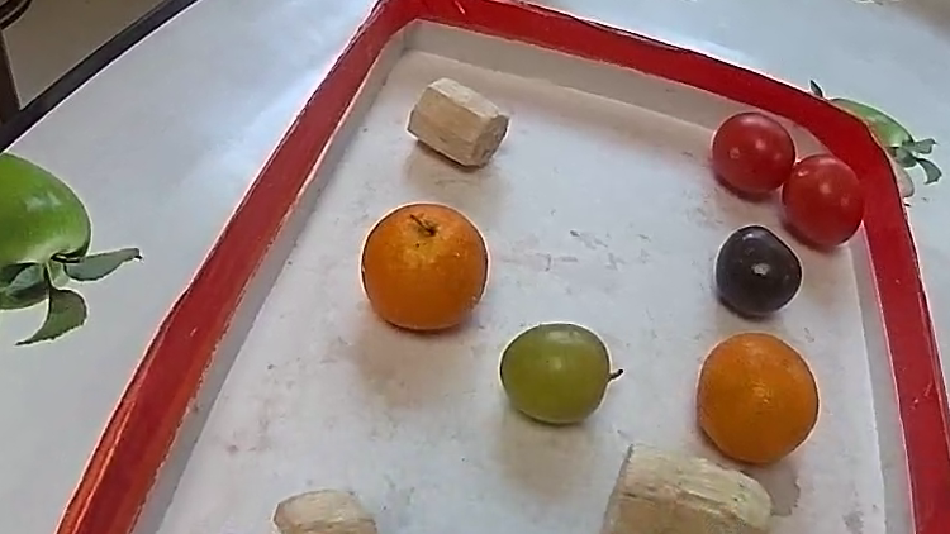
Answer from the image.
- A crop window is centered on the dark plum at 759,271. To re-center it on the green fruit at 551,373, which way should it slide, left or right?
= left
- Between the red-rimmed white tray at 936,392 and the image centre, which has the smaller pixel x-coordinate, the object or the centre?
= the centre
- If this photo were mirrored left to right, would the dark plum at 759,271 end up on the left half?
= yes
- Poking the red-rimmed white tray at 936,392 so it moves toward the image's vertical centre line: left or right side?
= right
